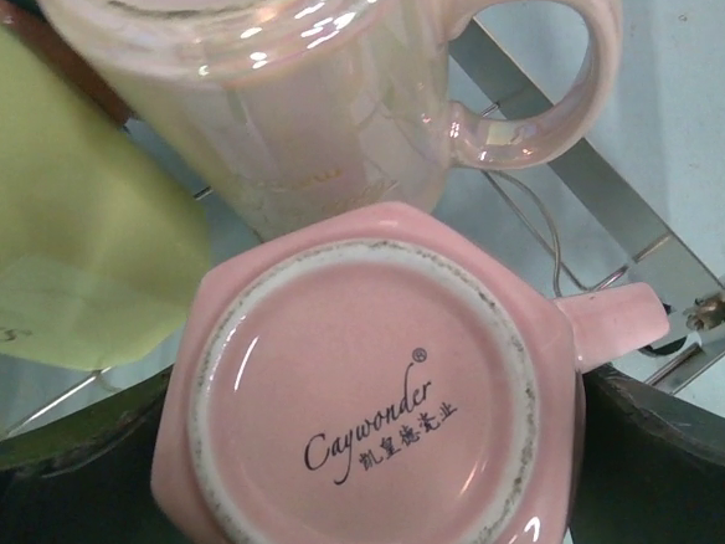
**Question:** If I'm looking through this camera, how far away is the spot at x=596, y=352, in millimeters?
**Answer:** 107

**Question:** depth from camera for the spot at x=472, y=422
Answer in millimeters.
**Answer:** 74

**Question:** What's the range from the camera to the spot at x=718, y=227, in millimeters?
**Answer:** 239

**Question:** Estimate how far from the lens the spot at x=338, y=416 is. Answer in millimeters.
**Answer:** 75

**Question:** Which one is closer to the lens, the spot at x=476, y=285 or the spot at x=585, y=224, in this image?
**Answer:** spot at x=476, y=285

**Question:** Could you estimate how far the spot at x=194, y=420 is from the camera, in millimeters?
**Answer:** 75

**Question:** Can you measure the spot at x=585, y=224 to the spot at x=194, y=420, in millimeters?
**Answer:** 217

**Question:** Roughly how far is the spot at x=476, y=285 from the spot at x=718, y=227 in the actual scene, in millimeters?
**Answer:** 222

